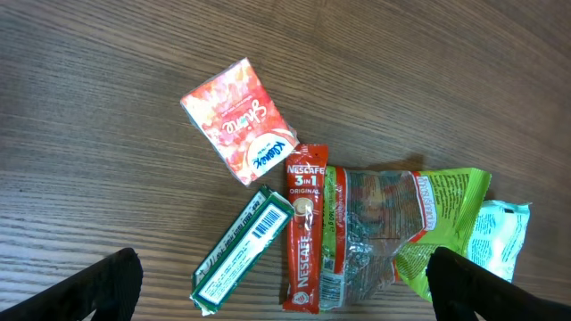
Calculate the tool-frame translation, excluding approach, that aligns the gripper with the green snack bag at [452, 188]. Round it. 0.15 m to the right; 0.06 m down
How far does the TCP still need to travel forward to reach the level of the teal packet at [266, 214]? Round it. 0.10 m
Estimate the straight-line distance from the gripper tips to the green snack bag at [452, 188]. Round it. 0.22 m
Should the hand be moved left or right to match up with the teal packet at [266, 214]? Left
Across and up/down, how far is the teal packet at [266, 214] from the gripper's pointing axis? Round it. 0.01 m to the left; 0.05 m down
